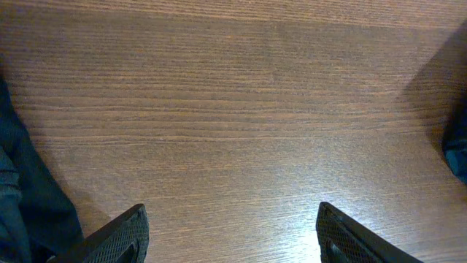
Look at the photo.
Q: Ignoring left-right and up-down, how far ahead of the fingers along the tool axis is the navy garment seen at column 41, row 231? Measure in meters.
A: 0.05 meters
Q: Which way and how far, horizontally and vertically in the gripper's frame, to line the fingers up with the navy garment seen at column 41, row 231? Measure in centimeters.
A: 14 centimeters left, then 7 centimeters down
